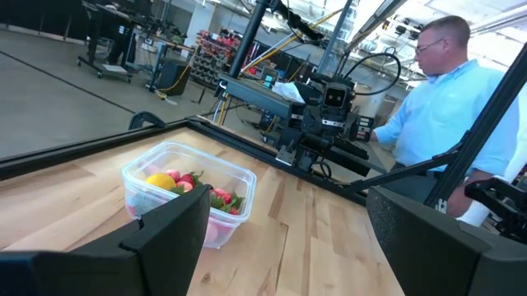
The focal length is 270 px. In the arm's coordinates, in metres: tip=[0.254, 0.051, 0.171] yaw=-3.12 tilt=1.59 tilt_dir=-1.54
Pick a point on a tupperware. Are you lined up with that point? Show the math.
Tupperware: pixel (139, 191)
Spot straight below the gripper: below the picture
Error right in the picture ≈ -0.115 m
Error up in the picture ≈ 0.190 m
Picture right, in the arm's axes = (cos(yaw), sin(yaw)) = (cos(-3.12), sin(-3.12)) = (-1.000, -0.022)
Picture up, in the arm's axes = (-sin(yaw), cos(yaw)) = (0.022, -1.000)
Move = error right × picture right + error up × picture up = -0.115 × (-1.000, -0.022) + 0.190 × (0.022, -1.000) = (0.119, -0.187) m
Target = tip + move = (0.254, 0.051) + (0.119, -0.187) = (0.373, -0.136) m
Distance to move = √(0.119² + (-0.187)²) = 0.222 m
Lined up (within 0.02 m)? 0.222 ≥ 0.02, so no
